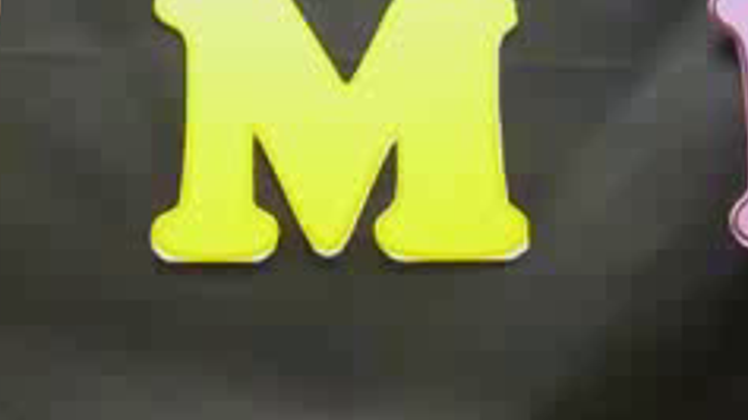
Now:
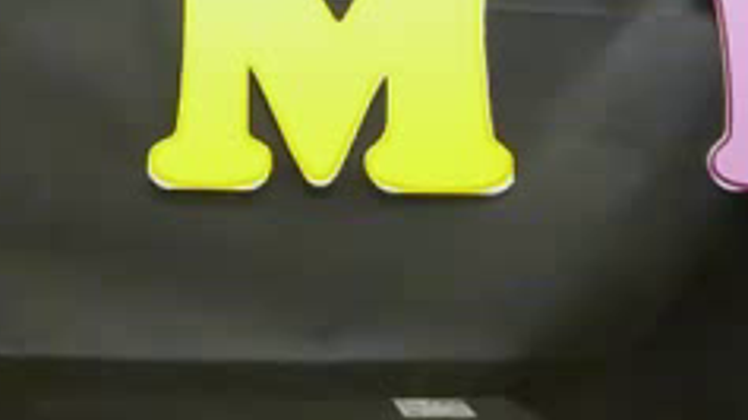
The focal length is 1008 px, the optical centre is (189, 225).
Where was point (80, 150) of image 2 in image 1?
[83, 222]
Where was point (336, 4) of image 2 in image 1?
[343, 65]
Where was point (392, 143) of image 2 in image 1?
[403, 210]
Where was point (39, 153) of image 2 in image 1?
[42, 225]
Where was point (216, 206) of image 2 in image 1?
[222, 278]
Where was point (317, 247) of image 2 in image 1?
[327, 317]
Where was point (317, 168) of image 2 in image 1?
[325, 238]
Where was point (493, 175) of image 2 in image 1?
[508, 240]
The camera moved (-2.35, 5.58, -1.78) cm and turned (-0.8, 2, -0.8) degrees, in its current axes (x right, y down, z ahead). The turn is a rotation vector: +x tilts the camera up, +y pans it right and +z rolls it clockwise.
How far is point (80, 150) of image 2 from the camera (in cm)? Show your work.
Match in image 1: (83, 222)
Lens distortion: too large to triangulate
Depth by eye ≈ 83.4 cm
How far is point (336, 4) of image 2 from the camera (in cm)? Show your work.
Match in image 1: (343, 65)
Lens distortion: too large to triangulate
Depth by eye ≈ 86.5 cm
